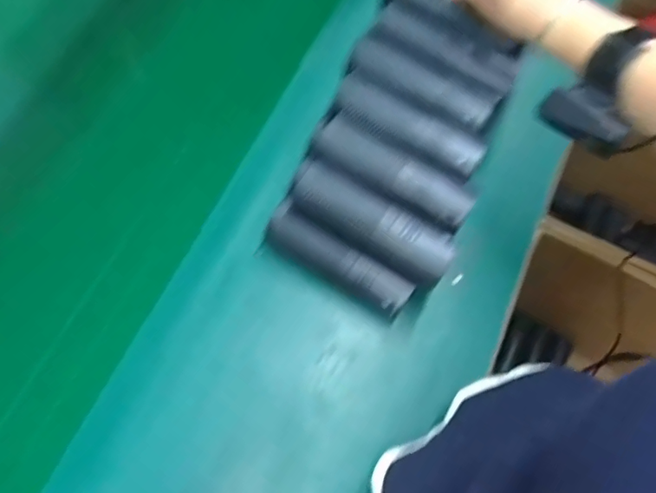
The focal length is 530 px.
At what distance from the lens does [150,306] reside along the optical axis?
0.68 meters

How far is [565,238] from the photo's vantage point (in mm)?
968

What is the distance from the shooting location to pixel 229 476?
62.7cm

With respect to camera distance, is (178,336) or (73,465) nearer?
(73,465)

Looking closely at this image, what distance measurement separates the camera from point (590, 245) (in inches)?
38.10

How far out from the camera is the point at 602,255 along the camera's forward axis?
3.171 ft

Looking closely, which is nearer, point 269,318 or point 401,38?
point 401,38

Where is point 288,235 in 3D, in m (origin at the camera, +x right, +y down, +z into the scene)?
(-0.041, -0.011, 0.559)

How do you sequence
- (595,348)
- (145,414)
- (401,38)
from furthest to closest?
1. (595,348)
2. (145,414)
3. (401,38)

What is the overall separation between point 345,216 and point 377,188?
0.138ft

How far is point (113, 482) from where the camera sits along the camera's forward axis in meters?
0.60

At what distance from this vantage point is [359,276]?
547 mm

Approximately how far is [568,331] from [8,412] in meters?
1.11

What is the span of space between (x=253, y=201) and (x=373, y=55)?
0.744 feet

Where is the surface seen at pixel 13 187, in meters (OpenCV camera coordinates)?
(-0.383, -0.072, 0.679)

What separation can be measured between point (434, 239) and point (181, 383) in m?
0.37

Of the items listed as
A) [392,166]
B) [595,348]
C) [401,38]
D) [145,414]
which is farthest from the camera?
[595,348]

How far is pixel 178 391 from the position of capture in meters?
0.66

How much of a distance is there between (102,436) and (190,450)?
3.92 inches

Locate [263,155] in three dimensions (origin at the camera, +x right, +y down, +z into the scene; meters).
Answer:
(-0.076, -0.108, 0.651)

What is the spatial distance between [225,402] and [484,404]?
345 millimetres

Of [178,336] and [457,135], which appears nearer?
[457,135]

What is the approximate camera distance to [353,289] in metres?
0.56
